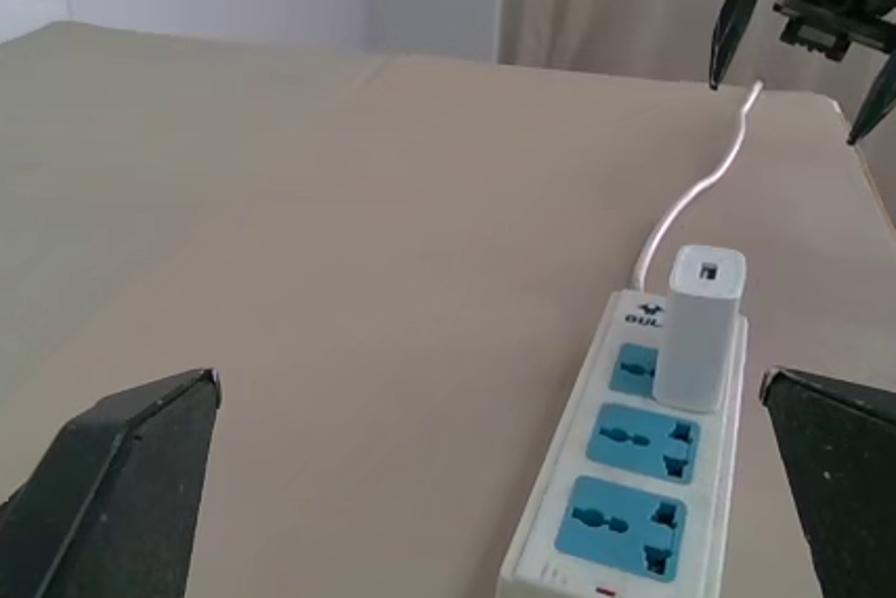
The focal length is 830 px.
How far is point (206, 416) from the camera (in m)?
0.10
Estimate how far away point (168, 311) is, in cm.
41.8
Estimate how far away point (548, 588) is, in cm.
22.8
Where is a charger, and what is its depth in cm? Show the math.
Position in the image: (701, 326)
Edge pixels: (687, 410), (713, 249)
Apparent size = √((713 - 687)² + (410 - 249)²) = 163 px
Real size ≈ 5.7 cm
Depth = focal length × real size / apparent size = 830 × 5.7 / 163 = 29.0 cm
